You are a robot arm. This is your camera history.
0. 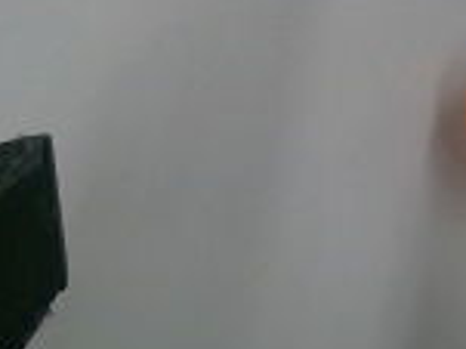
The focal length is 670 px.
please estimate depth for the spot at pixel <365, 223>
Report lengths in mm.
Roughly 197 mm.
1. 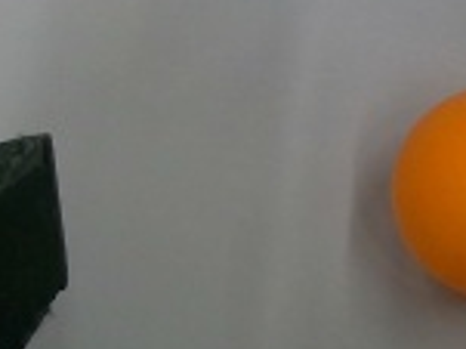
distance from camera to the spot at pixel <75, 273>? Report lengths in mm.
Looks like 169 mm.
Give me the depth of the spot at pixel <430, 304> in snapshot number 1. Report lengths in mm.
Around 145 mm.
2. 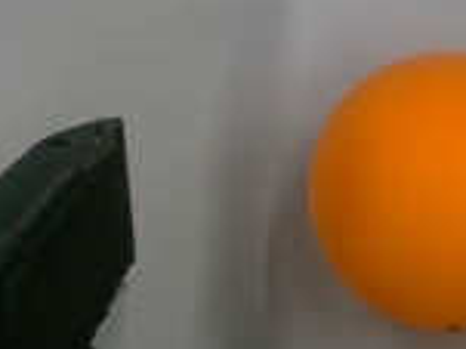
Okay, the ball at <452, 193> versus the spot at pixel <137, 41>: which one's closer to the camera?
The closer one is the ball at <452, 193>.
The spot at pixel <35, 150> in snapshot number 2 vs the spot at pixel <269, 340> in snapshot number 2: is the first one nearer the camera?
Yes
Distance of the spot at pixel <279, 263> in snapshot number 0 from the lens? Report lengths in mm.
That's 200 mm.
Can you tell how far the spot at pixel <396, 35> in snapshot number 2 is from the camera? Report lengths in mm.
Around 124 mm.
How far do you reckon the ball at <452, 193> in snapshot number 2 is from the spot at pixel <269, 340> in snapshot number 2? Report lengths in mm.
Best guess: 55 mm.
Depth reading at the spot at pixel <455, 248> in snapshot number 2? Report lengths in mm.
The depth is 82 mm.
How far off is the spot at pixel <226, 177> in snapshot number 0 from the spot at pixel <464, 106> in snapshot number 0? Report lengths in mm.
Roughly 77 mm.
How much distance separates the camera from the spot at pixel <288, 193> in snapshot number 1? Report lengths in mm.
The camera is 159 mm from the spot at pixel <288, 193> in snapshot number 1.
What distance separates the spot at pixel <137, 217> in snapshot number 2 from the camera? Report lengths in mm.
132 mm or so.
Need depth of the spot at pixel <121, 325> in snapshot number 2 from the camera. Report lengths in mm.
130 mm.
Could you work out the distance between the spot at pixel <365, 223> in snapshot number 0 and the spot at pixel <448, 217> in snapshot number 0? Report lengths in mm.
That's roughly 24 mm.
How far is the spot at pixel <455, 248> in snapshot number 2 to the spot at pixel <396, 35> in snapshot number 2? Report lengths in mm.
The distance is about 56 mm.
